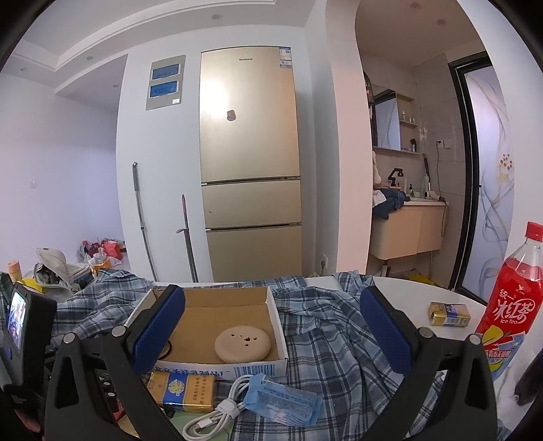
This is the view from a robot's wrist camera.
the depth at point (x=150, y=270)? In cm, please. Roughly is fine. 166
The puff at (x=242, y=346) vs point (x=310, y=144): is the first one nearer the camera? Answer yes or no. yes
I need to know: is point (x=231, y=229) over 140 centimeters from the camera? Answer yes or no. no
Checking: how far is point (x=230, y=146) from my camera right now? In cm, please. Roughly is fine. 102
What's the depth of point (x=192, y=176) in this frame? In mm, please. 1523
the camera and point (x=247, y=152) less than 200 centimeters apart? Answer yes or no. yes
